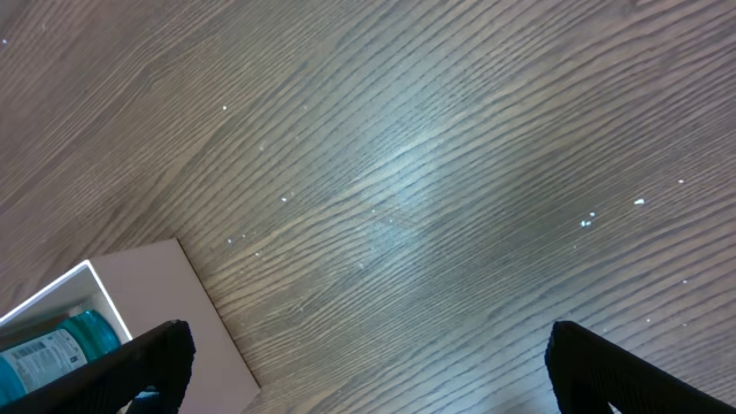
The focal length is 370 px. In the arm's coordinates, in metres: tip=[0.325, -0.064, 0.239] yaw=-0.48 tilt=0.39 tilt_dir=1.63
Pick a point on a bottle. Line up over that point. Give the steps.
Bottle: at (50, 355)
Going straight down, the gripper lands at: (423, 218)
Offset right in the image ≈ -0.355 m
Offset up in the image ≈ -0.139 m
Image right, in the arm's axes = (cos(yaw), sin(yaw)) = (cos(-0.48), sin(-0.48)) = (0.887, -0.462)
Image up, in the arm's axes = (-sin(yaw), cos(yaw)) = (0.462, 0.887)
Move = offset right × image right + offset up × image up = -0.355 × (0.887, -0.462) + (-0.139) × (0.462, 0.887) = (-0.379, 0.041) m
New position = tip + move = (0.325, -0.064) + (-0.379, 0.041) = (-0.054, -0.023) m
Length of the move = √((-0.379)² + 0.041²) = 0.381 m
Lined up already (within 0.02 m)? 0.381 ≥ 0.02, so no
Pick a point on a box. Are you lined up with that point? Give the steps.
Box: at (139, 285)
Going straight down, the gripper lands at: (423, 218)
Offset right in the image ≈ -0.242 m
Offset up in the image ≈ -0.059 m
Image right, in the arm's axes = (cos(yaw), sin(yaw)) = (cos(-0.48), sin(-0.48)) = (0.887, -0.462)
Image up, in the arm's axes = (-sin(yaw), cos(yaw)) = (0.462, 0.887)
Move = offset right × image right + offset up × image up = -0.242 × (0.887, -0.462) + (-0.059) × (0.462, 0.887) = (-0.242, 0.059) m
New position = tip + move = (0.325, -0.064) + (-0.242, 0.059) = (0.083, -0.005) m
Length of the move = √((-0.242)² + 0.059²) = 0.249 m
Lined up (within 0.02 m)? 0.249 ≥ 0.02, so no
